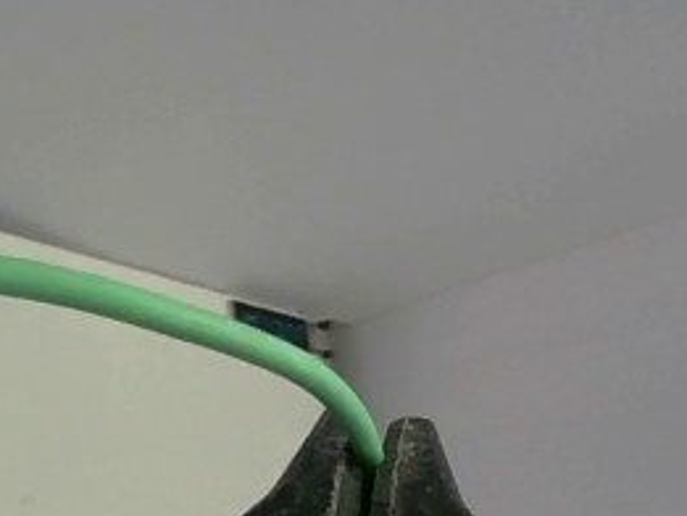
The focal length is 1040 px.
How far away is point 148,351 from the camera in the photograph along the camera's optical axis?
783 mm

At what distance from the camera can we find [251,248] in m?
0.801

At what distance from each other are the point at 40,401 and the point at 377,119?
0.944ft

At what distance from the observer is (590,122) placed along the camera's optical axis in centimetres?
66.9

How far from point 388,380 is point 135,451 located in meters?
0.302

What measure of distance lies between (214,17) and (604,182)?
35.7 centimetres

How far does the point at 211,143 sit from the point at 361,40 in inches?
5.21

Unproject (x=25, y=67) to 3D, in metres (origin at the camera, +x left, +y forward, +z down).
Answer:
(0.160, 0.539, -0.096)

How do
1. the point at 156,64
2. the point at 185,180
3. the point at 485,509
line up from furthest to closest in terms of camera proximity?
the point at 485,509, the point at 185,180, the point at 156,64

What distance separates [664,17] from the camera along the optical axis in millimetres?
561

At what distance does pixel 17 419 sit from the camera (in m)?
0.671

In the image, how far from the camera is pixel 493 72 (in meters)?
0.598

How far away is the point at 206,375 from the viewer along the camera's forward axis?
825mm

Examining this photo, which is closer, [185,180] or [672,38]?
[672,38]

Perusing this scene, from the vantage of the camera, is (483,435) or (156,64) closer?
(156,64)

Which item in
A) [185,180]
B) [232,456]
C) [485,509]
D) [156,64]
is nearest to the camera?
[156,64]

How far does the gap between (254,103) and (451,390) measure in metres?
0.415

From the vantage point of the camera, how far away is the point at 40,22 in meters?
0.507

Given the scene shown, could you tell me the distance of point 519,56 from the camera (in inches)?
22.94

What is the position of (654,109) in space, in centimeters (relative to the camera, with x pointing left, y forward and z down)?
(-20.0, 65.8, -9.5)

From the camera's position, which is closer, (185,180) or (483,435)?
(185,180)

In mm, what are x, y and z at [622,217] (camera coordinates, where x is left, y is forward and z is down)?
(-226, 827, -33)

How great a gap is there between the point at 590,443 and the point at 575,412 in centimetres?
3.0
